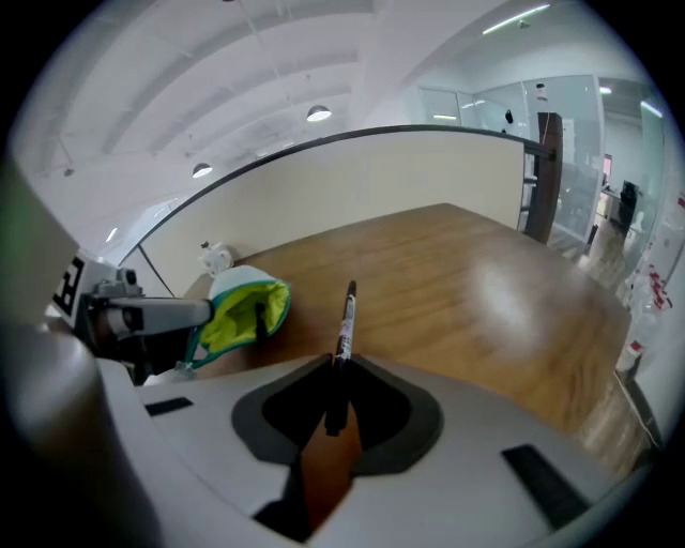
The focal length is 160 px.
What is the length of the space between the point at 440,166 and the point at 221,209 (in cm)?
73.8

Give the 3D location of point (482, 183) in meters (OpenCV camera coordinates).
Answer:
(0.537, -0.354, 0.468)

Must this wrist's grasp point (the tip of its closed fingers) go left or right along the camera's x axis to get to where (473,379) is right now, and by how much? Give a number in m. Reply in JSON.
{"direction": "right", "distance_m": 0.120}

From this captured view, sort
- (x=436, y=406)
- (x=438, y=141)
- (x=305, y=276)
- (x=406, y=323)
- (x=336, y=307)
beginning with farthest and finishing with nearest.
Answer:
1. (x=438, y=141)
2. (x=305, y=276)
3. (x=336, y=307)
4. (x=406, y=323)
5. (x=436, y=406)

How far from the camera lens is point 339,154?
401mm

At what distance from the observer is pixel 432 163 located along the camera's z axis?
0.430 m

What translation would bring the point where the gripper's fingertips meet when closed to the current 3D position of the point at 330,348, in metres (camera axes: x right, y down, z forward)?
(-0.010, 0.031, 0.065)

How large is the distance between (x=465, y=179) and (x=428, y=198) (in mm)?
176

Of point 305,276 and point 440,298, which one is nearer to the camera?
point 440,298

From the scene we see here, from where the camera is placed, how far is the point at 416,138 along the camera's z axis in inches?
15.29

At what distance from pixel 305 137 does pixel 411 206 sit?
17.463 feet

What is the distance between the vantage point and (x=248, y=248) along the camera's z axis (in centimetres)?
51.2

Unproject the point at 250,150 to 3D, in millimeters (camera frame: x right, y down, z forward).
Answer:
(-2871, -3778, 3802)

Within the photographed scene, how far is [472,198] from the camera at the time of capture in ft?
1.634

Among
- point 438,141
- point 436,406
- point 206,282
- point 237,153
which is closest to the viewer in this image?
point 436,406

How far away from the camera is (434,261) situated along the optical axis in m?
0.252

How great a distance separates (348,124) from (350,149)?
17.100 ft

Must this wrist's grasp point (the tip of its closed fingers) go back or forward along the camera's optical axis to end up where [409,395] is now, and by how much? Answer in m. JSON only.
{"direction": "back", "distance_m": 0.051}

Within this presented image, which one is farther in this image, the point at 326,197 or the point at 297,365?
the point at 326,197

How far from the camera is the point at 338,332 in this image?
0.615 feet

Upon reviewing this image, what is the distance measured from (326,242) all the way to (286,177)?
0.764ft

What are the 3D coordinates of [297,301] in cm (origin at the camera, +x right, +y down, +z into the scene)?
(-7.8, 4.5, 25.5)

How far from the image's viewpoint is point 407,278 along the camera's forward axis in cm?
23.5

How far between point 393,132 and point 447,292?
484 mm

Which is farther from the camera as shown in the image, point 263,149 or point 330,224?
point 263,149

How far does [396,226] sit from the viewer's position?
1.350ft

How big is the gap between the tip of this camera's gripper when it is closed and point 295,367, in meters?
0.030
